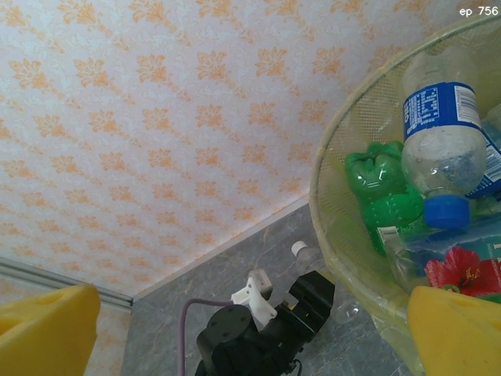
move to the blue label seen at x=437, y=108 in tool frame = 5.8 in right, then 0.8 in up, then 7.0 in forward.
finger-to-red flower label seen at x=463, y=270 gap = 8.2 in.
